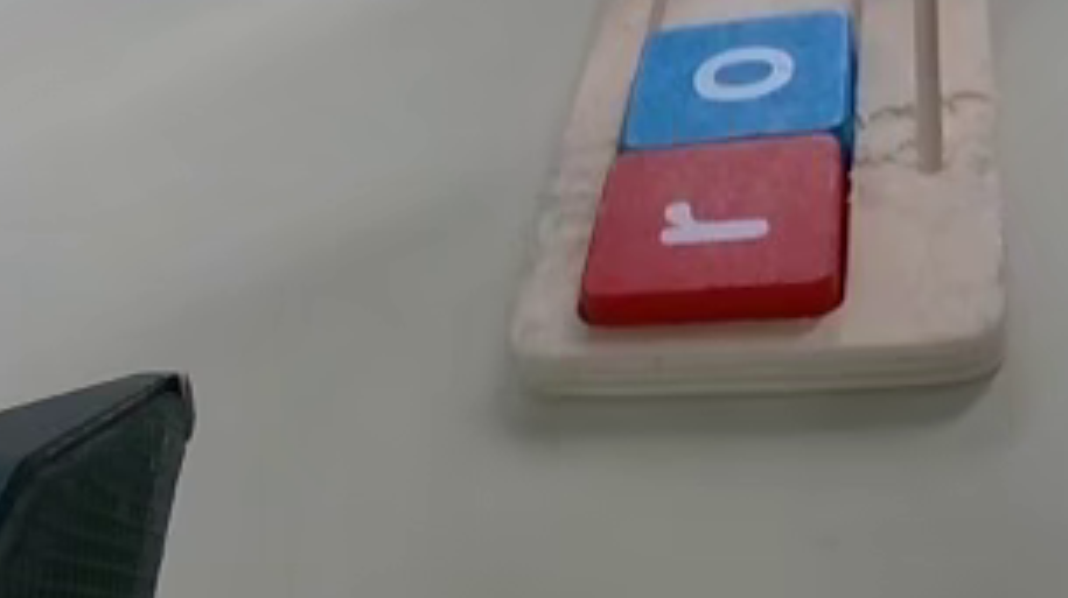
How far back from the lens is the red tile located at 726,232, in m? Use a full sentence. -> Looking through the camera, the red tile located at 726,232 is about 0.190 m away.
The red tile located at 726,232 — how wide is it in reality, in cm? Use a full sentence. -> A grasp on the red tile located at 726,232 requires a jaw opening of about 3.5 cm.
